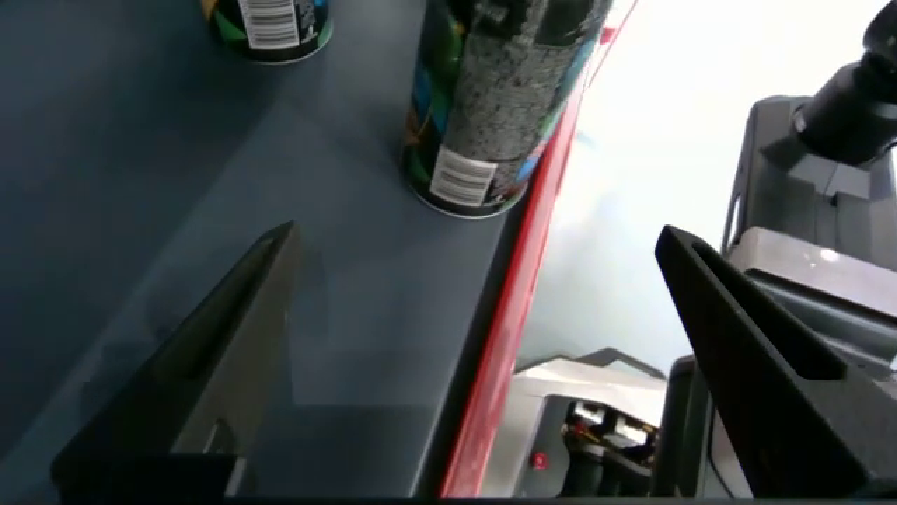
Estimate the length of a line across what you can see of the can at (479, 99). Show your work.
Actual span ≈ 5.5 cm
Endpoints: (414, 88), (561, 113)
Span in pixels = √((561 - 414)² + (113 - 88)²) = 149 px
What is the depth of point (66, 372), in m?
0.167
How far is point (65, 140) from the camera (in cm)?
21.0
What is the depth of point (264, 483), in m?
0.160
